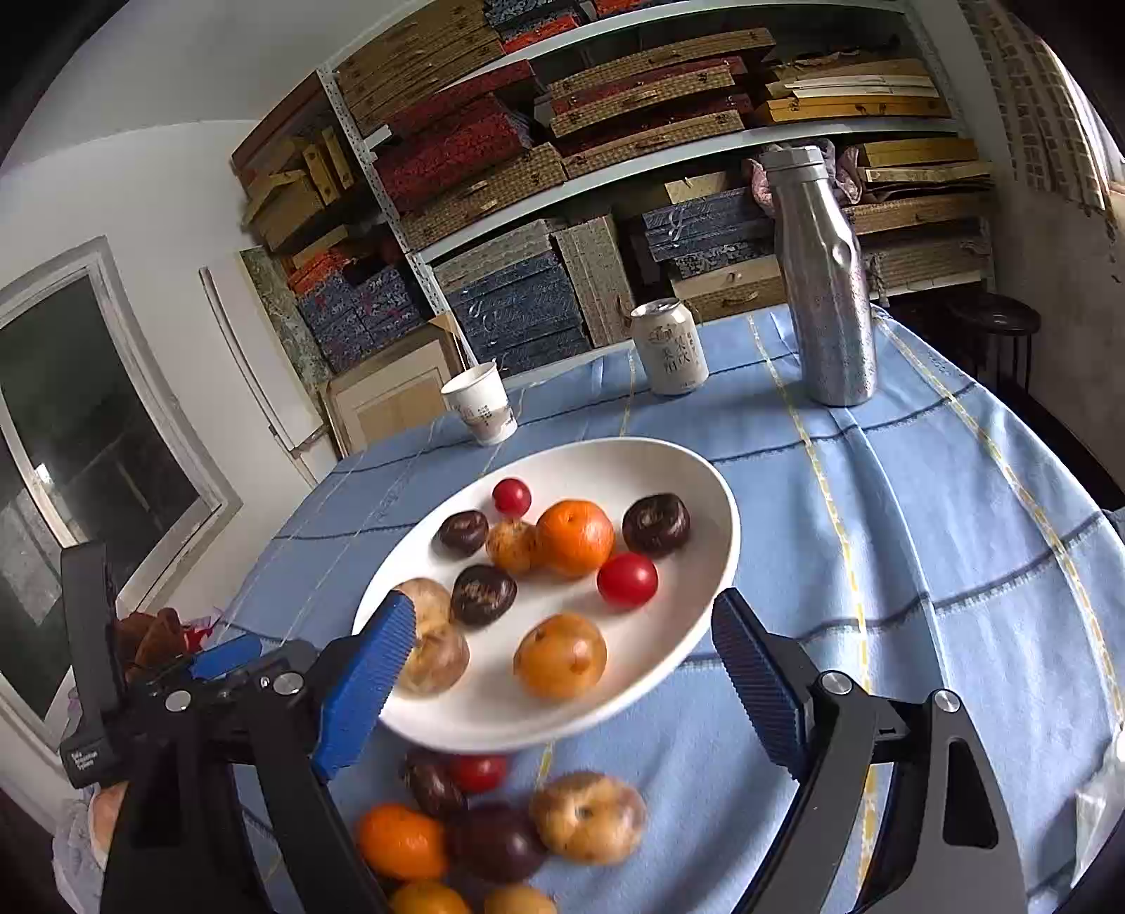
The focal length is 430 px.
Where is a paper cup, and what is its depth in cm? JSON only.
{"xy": [481, 405], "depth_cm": 48.1}
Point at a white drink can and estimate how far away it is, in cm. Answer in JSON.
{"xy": [666, 345], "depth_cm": 39.4}
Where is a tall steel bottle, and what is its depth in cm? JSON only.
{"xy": [823, 280], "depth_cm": 25.6}
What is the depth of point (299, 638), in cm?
33.9
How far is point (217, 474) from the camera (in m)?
1.11
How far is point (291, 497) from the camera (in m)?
1.35
